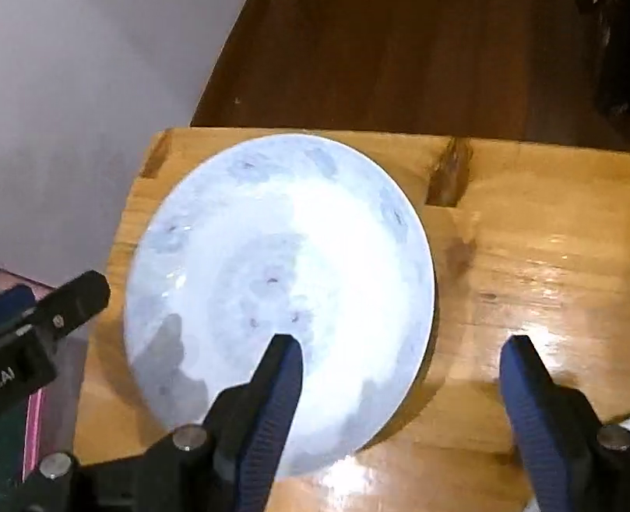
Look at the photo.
(1) Between the pale blue-white plate at (274, 293) and the wooden tabletop at (554, 246), what's the distance in cm? Digits only.
Solution: 14.9
(2) Hey, which is nearer the camera, the pale blue-white plate at (274, 293) or the wooden tabletop at (554, 246)?
Solution: wooden tabletop
(3) From the camera's point of view, is the point at (135, 198) more than 20 centimeters away? (Y/N)
Solution: Y
